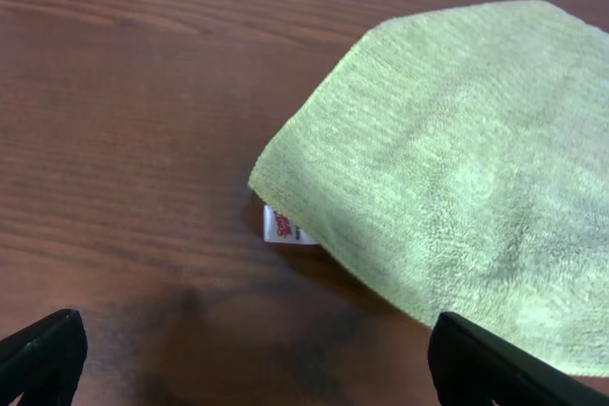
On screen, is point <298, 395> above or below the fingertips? below
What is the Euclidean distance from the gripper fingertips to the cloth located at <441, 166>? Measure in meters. about 0.170 m
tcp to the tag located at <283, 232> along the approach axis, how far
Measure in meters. about 0.102 m
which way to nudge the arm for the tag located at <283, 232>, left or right right
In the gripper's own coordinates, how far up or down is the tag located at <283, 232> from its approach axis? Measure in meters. 0.033 m down
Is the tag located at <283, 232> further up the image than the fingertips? yes
